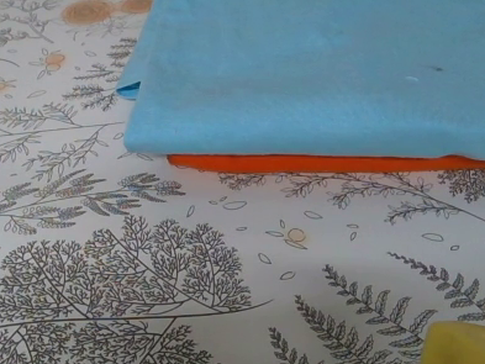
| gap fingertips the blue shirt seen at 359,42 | 8.0 in |
